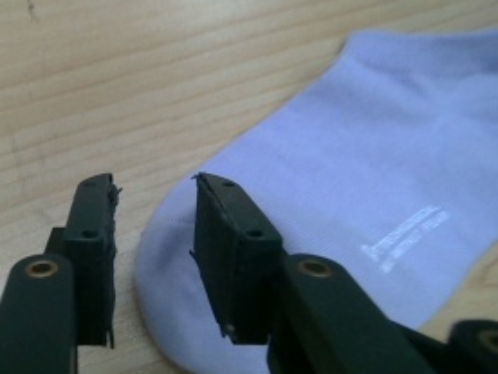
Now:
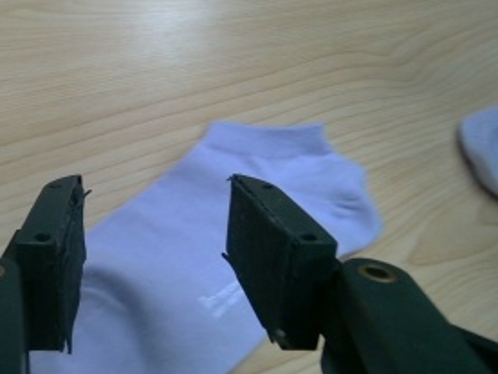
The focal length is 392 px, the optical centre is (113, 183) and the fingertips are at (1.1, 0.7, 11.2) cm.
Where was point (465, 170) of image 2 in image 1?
out of view
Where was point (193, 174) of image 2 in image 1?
[335, 95]
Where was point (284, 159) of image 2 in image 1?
[456, 76]
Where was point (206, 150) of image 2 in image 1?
[355, 66]
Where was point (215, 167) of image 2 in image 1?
[364, 86]
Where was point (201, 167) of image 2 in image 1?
[346, 86]
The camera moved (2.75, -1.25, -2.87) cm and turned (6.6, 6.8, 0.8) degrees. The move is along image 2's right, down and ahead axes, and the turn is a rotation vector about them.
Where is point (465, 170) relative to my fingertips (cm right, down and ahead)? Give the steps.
Match in image 1: out of view, so can't triangulate
Depth by eye ~ 21.8 cm
Right of the camera ~ 19.8 cm
Down from the camera ~ -0.7 cm
From the fingertips = (right, down, depth) - fingertips = (19.8, -0.7, 21.8) - (1.1, 0.7, 11.2) = (18.7, -1.4, 10.6) cm
Between the fingers? no
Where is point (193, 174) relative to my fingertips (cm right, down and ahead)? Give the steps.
Match in image 1: (335, 95)
Lens distortion: small
Without the rotation = (335, 95) rotated by (-6.6, -6.8, -0.8) degrees = (273, 143)
Parallax in x = 273 - 193 = 80 px
Pixels from centre = 273 - 113 = 160 px
Depth = (focal length * move right - pixels from centre * move ahead) / parallax = (392 * 2.75 - 160 * (-2.87)) / 80 = (1078 - (-459.2)) / 80 = 1537.2 / 80 = 19.2 cm
Right of the camera = (x - centre x) * depth / focal length = (193 - 113) * 19.2 / 392 = 3.9 cm
Down from the camera = (y - centre y) * depth / focal length = (174 - 183) * 19.2 / 392 = -0.4 cm
From the fingertips = (right, down, depth) - fingertips = (3.9, -0.4, 19.2) - (1.1, 0.7, 11.2) = (2.8, -1.1, 8.0) cm
Between the fingers? no
